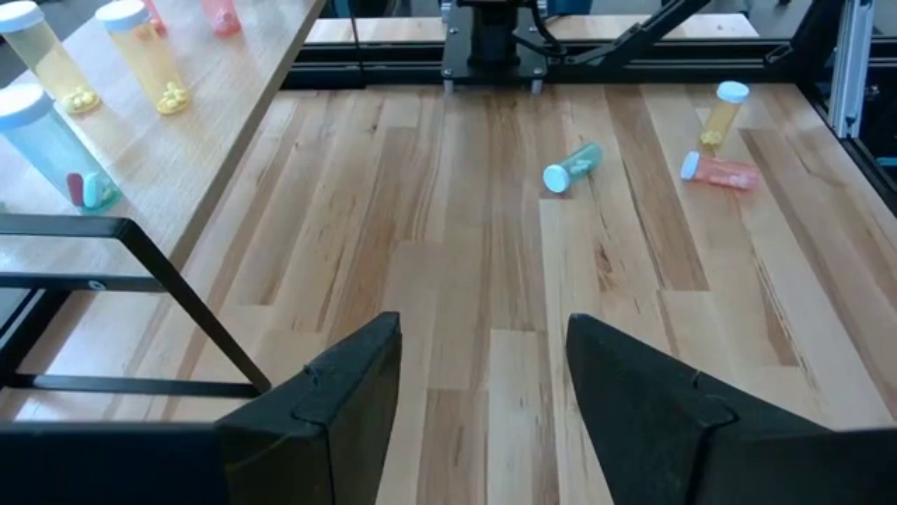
Tell me whether the hand should shift up or down, as the wrist camera sees it, to point at the yellow bottle located at x=733, y=91.
=> Up
How far must the end effector travel sideways and vertically to aim directly at the round white cap located at x=25, y=103 in inches?
=> 7.6 inches left / 2.0 inches up
Relative to the hand, does the black frame rail located at x=51, y=286 fall on the left or right?
=> Left
how far forward along the gripper's axis is the round white cap located at x=25, y=103 relative to the finger tips
(in inches)
=> 4.2 inches
Looking down the gripper's axis, how far ahead of the tips is the black frame rail located at x=51, y=286 in inches?
=> 4.0 inches
Tool tip moves 21 inches along its heading. Still short of the yellow bottle located at x=733, y=91 afterwards? True or false?
=> False
State the lateral offset of the yellow bottle located at x=733, y=91 with respect to the gripper tips. (in inches)
=> 9.9 inches right
